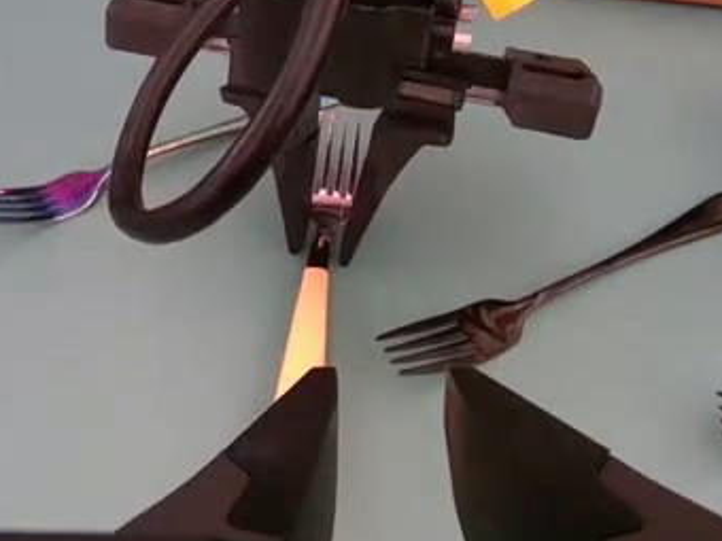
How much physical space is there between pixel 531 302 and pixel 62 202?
0.213 m

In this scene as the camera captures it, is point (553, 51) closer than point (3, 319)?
No

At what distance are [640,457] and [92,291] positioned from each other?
226 mm

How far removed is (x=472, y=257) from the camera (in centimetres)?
31.1

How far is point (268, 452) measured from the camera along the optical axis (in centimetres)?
7.4

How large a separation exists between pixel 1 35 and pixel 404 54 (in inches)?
11.47

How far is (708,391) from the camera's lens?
0.922 feet

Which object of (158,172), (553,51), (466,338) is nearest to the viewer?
(466,338)

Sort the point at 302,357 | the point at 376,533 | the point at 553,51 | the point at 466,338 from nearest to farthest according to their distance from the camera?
1. the point at 376,533
2. the point at 302,357
3. the point at 466,338
4. the point at 553,51

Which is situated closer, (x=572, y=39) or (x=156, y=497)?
(x=156, y=497)

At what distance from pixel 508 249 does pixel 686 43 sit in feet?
0.703

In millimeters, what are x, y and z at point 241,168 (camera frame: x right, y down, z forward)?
(-22, -19, 125)

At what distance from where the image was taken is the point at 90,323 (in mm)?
274

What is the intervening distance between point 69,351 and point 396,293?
5.34 inches

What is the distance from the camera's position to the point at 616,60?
1.349 ft

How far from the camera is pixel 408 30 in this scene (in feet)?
0.640

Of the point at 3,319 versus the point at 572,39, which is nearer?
the point at 3,319

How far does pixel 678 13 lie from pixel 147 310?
37.9 cm

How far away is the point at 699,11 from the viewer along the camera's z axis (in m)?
0.449

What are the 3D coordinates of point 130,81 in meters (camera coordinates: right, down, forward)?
(-0.125, -0.102, 0.364)

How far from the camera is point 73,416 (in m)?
0.249

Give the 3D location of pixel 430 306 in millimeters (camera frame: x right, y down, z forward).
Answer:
(29, 15, 293)

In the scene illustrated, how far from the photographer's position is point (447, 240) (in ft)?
1.037
